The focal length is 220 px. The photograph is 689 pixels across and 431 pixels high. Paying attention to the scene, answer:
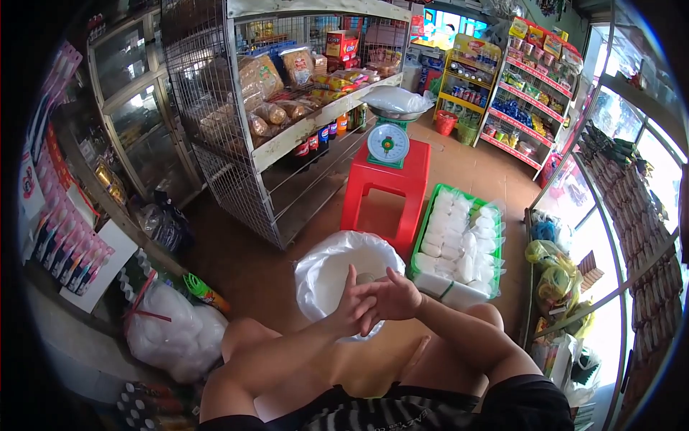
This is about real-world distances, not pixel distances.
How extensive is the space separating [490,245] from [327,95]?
103.0cm

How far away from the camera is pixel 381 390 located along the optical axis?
669mm

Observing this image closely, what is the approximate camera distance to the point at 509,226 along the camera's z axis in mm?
1323

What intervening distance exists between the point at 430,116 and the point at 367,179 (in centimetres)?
172.2

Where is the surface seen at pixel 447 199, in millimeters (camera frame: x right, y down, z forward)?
(488, -81, 1142)

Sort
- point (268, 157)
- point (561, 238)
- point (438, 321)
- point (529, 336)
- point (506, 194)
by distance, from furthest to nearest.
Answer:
1. point (506, 194)
2. point (561, 238)
3. point (529, 336)
4. point (268, 157)
5. point (438, 321)

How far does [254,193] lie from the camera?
26.21 inches

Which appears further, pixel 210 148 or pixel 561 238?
pixel 561 238

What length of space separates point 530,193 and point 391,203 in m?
1.451

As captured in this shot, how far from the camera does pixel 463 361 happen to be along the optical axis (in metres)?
0.362

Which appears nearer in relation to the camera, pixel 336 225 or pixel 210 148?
pixel 210 148

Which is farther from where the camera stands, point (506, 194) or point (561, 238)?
point (506, 194)

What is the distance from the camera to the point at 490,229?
1044mm

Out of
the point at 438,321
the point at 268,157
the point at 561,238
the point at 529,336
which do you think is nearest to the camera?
the point at 438,321

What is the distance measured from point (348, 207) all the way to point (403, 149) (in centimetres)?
34.1

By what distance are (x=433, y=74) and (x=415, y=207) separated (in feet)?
8.434

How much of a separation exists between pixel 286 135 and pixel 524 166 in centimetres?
233.3

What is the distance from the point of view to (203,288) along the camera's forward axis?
62.5 centimetres

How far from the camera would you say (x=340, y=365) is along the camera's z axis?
710 mm

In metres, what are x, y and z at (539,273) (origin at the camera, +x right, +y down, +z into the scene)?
(1.008, 0.328, 0.889)

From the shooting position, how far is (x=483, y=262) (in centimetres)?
85.4

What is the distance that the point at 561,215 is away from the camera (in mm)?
1126

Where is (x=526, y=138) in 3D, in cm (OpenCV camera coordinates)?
(172.1, -77.4, 167.4)
